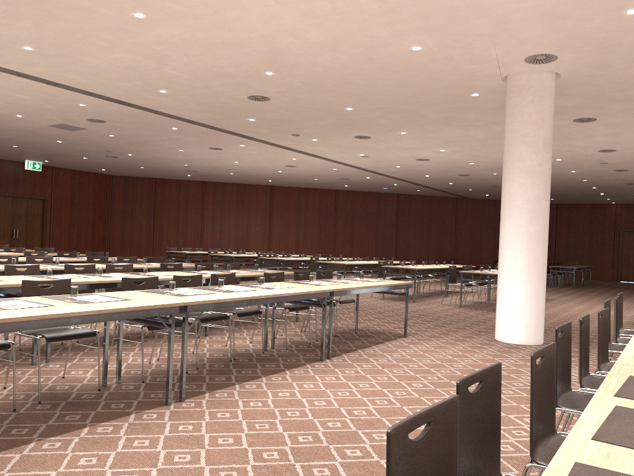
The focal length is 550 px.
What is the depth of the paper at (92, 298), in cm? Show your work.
Edges: (65, 299), (127, 299)
Physical size ≈ 50.3 cm
Apparent size = 127 - 65 = 62 px
Depth = focal length × physical size / apparent size = 550 × 50.3 / 62 = 446.2 cm
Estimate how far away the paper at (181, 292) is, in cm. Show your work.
Edges: (159, 292), (209, 292)
Physical size ≈ 47.1 cm
Apparent size = 209 - 159 = 50 px
Depth = focal length × physical size / apparent size = 550 × 47.1 / 50 = 518.1 cm
